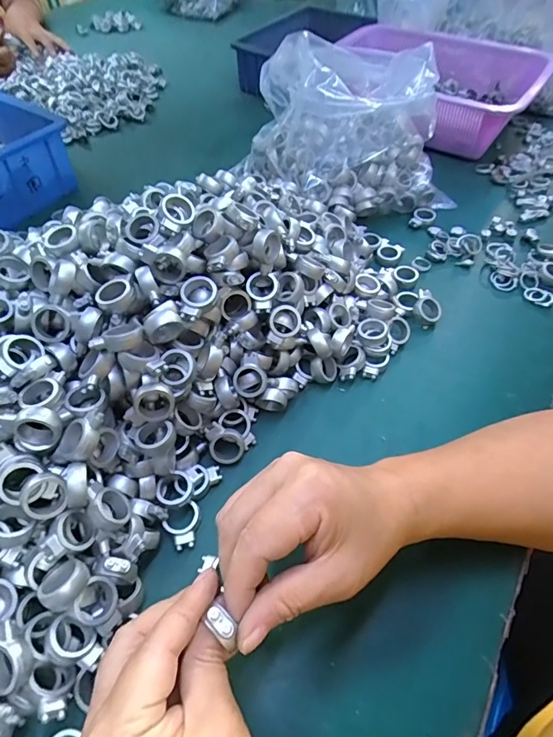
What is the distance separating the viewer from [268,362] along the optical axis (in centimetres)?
35.5

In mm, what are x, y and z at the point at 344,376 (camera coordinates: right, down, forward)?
(58, 7, 376)

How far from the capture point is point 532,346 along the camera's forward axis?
40.0 centimetres

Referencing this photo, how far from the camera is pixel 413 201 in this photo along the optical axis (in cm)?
51.7

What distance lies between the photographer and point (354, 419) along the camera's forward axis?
0.359 meters

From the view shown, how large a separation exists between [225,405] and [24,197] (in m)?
0.401

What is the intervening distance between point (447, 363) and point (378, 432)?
3.91 inches

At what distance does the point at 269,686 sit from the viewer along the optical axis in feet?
0.829

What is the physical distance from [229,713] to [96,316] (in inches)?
9.20

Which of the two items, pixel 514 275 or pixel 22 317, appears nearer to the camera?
pixel 22 317

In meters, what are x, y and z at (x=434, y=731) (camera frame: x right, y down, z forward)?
(0.087, 0.200, 0.240)

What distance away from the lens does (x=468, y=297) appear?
44.3cm

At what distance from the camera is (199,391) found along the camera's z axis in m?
0.322

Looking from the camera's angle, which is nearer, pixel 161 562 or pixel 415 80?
pixel 161 562

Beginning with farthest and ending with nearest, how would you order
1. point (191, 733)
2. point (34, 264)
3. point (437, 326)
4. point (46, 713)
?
point (437, 326)
point (34, 264)
point (46, 713)
point (191, 733)

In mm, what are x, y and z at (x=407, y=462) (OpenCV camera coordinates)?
(80, 57, 266)

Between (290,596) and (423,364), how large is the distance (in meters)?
0.250

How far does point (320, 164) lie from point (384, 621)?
0.454 m

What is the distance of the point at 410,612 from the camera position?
27.9cm

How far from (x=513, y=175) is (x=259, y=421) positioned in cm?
45.5

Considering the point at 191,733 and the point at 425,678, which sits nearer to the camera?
the point at 191,733

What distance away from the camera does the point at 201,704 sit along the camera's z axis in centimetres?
18.0

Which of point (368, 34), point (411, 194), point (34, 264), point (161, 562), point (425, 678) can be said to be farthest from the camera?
point (368, 34)
